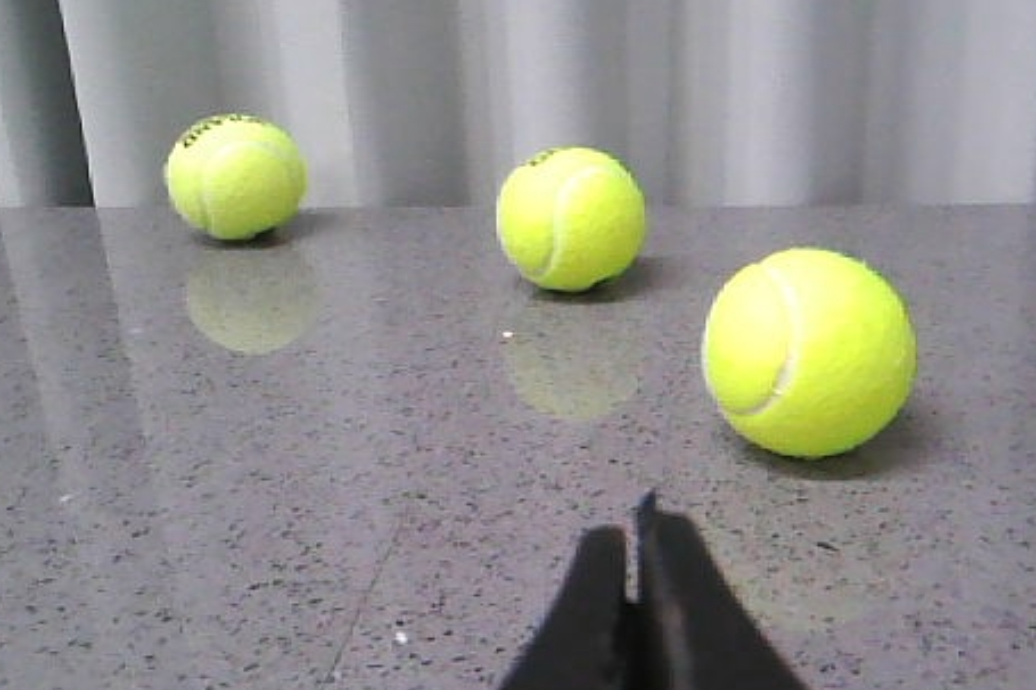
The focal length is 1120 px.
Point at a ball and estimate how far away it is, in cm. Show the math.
Position in the image: (811, 333)
Opposite edges: (702, 352), (914, 352)
Size in the image = 914 - 702 = 212 px
Actual size ≈ 6.5 cm
Distance from the camera = focal length · actual size / size in the image = 1120 · 6.5 / 212 = 34.3 cm
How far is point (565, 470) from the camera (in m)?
0.357
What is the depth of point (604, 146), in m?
0.666
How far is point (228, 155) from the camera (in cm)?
56.9
